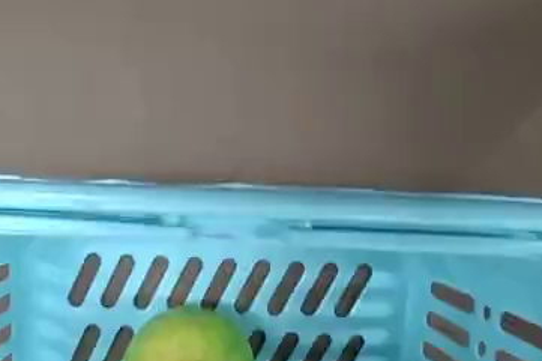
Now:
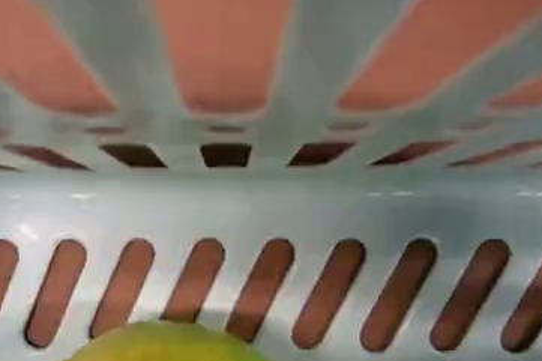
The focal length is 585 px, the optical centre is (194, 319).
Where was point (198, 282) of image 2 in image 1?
[189, 278]
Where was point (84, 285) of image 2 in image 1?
[133, 277]
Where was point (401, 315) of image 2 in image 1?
[287, 297]
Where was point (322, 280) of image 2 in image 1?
[249, 279]
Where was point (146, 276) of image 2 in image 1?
[164, 274]
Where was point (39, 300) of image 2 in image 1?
[110, 284]
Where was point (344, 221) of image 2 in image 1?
[261, 251]
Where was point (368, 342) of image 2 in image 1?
[272, 310]
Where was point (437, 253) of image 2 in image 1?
[304, 268]
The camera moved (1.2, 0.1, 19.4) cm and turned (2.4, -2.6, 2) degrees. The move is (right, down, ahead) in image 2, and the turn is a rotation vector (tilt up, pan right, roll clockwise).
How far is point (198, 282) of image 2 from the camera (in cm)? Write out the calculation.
Same point in image 1: (189, 278)
Lens distortion: small
Without the rotation = (189, 278) rotated by (-2.4, 2.6, -2) degrees = (215, 302)
Disparity in y = 302 - 282 = 20 px
Pixels from centre = 302 - 319 = -17 px
Depth = (focal length * move down - pixels from centre * move ahead) / disparity = (585 * 0.1 - (-17) * 19.4) / 20 = (58.5 - (-329.8)) / 20 = 388.3 / 20 = 19.4 cm
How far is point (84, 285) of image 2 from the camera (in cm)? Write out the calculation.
Same point in image 1: (133, 277)
Lens distortion: small
Without the rotation = (133, 277) rotated by (-2.4, 2.6, -2) degrees = (159, 303)
Disparity in x = 159 - 84 = 75 px
Pixels from centre = 159 - 194 = -35 px
Depth = (focal length * move right - pixels from centre * move ahead) / disparity = (585 * 1.2 - (-35) * 19.4) / 75 = (702 - (-679)) / 75 = 1381 / 75 = 18.4 cm
